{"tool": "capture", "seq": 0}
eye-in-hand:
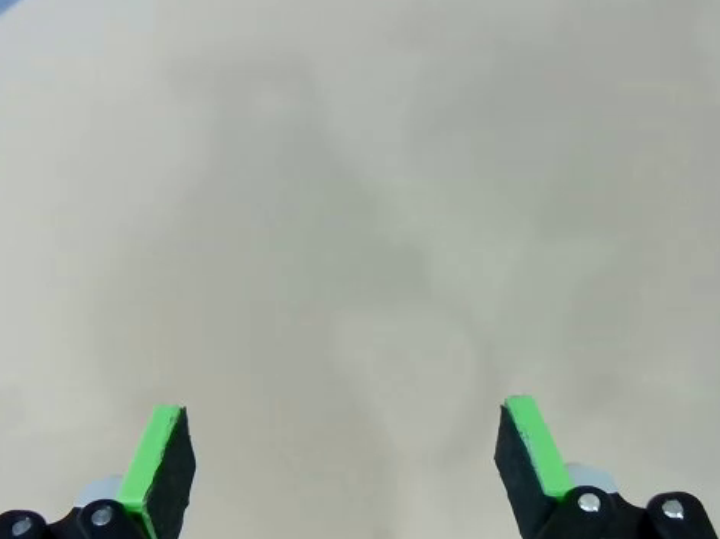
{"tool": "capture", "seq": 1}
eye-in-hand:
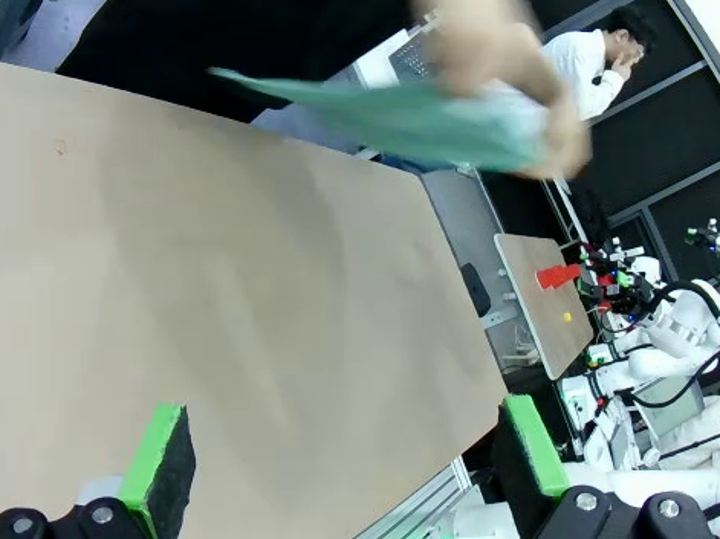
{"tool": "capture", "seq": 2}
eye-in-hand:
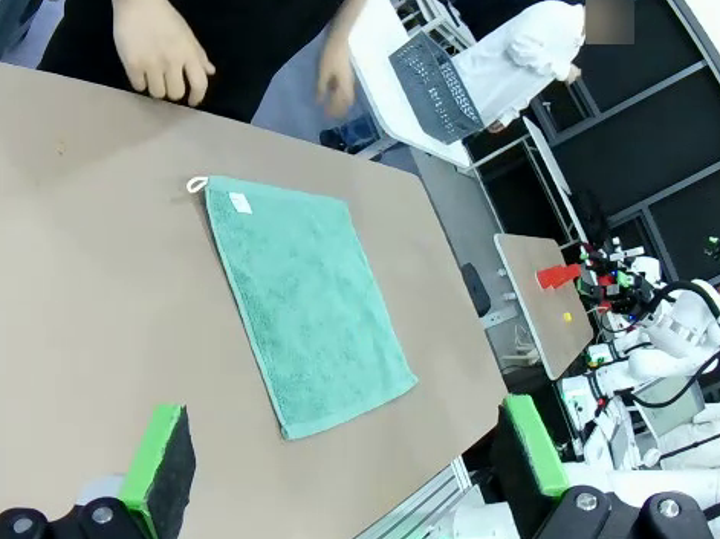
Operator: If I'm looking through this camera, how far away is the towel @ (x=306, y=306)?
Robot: Roughly 73.4 cm
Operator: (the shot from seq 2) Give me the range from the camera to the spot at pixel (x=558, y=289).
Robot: Roughly 241.6 cm
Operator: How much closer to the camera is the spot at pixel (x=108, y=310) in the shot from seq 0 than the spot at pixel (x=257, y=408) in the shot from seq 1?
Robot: 30.5 cm
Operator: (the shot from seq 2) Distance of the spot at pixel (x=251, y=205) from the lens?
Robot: Roughly 72.7 cm
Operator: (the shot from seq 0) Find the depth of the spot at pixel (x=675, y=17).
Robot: Roughly 30.6 cm
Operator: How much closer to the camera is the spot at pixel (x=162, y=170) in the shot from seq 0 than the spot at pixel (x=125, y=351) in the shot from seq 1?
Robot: 19.3 cm
